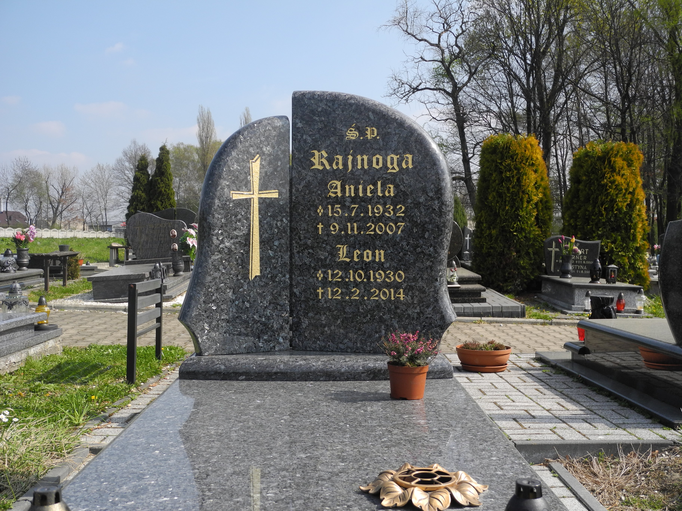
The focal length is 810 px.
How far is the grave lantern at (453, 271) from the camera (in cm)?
960.0
